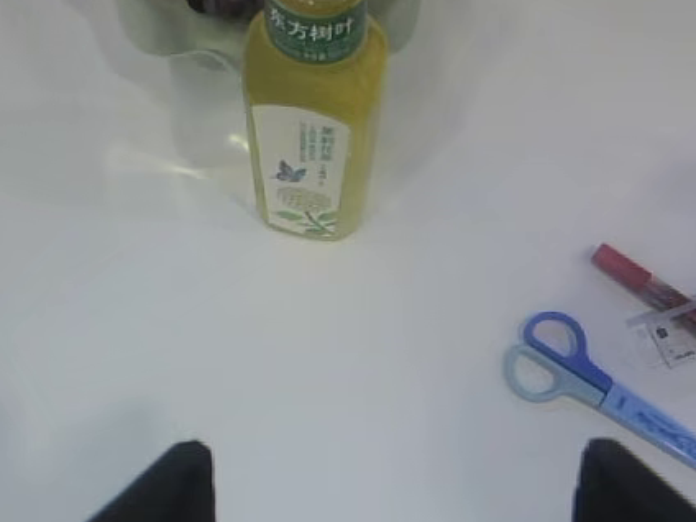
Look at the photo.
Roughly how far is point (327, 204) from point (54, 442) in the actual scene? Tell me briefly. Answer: The real-world distance between point (327, 204) and point (54, 442) is approximately 7.1 inches.
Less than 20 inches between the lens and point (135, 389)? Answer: Yes.
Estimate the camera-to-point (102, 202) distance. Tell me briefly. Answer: Point (102, 202) appears at a camera distance of 18.3 inches.
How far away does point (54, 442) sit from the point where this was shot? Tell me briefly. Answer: In camera coordinates, point (54, 442) has a depth of 16.1 inches.
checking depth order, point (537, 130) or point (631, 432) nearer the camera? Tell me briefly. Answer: Comparing point (537, 130) and point (631, 432), the smaller distance from the camera belongs to point (631, 432).
